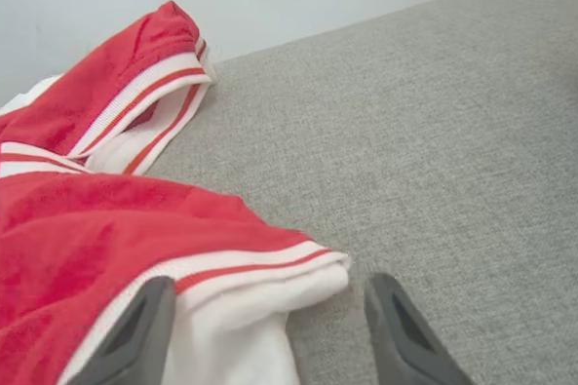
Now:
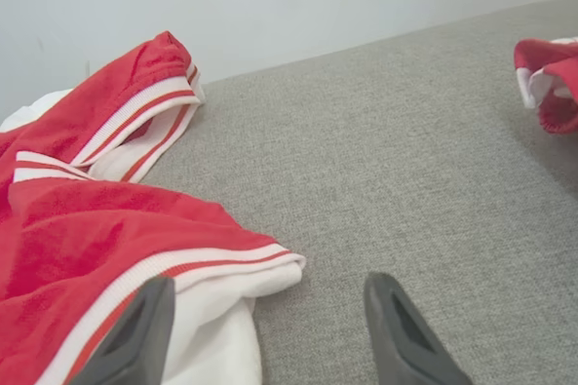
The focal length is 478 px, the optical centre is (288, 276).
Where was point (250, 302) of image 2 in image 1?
[283, 318]
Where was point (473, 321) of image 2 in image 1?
[566, 338]
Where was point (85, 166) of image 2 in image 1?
[82, 157]
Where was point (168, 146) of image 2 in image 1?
[176, 132]
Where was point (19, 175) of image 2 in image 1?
[3, 171]
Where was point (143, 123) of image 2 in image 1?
[148, 106]
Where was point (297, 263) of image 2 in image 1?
[340, 265]
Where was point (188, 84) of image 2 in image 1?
[197, 61]
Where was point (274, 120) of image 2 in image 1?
[295, 98]
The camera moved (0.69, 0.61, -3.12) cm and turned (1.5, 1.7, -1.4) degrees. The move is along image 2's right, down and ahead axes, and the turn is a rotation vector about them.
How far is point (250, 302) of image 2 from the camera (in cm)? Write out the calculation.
In image 1: (283, 318)
Lens distortion: small
Without the rotation = (283, 318) rotated by (-1.5, -1.7, 1.4) degrees = (268, 330)
Shift in y = 330 − 302 = 28 px
Pixels from centre = 330 − 276 = 54 px
Depth = (focal length × move down − pixels from centre × move ahead) / shift = (478 × 0.61 − 54 × (-3.12)) / 28 = (291.58 − (-168.48)) / 28 = 460.06 / 28 = 16.4 cm
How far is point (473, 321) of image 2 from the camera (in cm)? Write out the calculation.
In image 1: (566, 338)
Lens distortion: small
Without the rotation = (566, 338) rotated by (-1.5, -1.7, 1.4) degrees = (547, 356)
Shift in x = 547 − 473 = 74 px
Pixels from centre = 547 − 288 = 259 px
Depth = (focal length × move right − pixels from centre × move ahead) / shift = (478 × 0.69 − 259 × (-3.12)) / 74 = (329.82 − (-808.08)) / 74 = 1137.9 / 74 = 15.4 cm
